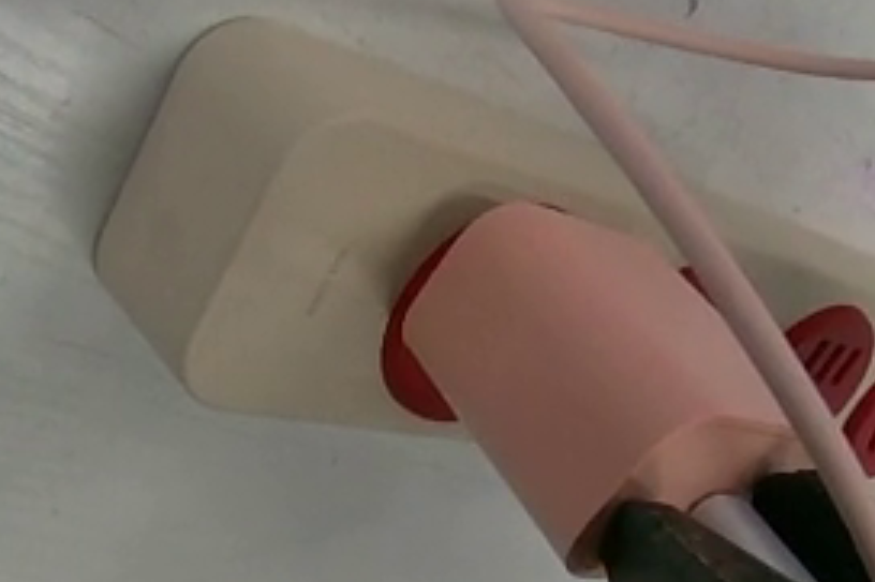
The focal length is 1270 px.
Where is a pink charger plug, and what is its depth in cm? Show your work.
Position in the image: (554, 326)
Edge pixels: (451, 245), (703, 497)
Apparent size = √((703 - 451)² + (497 - 245)²) = 356 px
Physical size ≈ 4.6 cm
Depth = focal length × physical size / apparent size = 1270 × 4.6 / 356 = 16.4 cm
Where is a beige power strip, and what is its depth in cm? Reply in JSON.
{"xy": [303, 172], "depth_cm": 15.4}
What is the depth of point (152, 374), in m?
0.202
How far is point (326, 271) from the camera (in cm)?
16.5
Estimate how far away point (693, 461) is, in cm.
14.3
